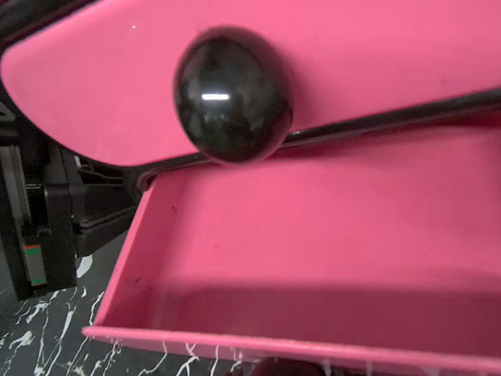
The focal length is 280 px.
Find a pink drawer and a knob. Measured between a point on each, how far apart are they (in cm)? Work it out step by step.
Pink drawer: at (412, 254), depth: about 11.4 cm
Knob: at (231, 84), depth: about 6.8 cm
Difference across the image: about 7.6 cm
Depth difference = 11.4 - 6.8 = 4.6 cm
Straight-line distance = sqrt(difference across the image^2 + depth difference^2) = sqrt(7.6^2 + 4.6^2) = 8.9 cm
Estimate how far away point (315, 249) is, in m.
0.126
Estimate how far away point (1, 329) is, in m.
0.213
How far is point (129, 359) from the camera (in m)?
0.161
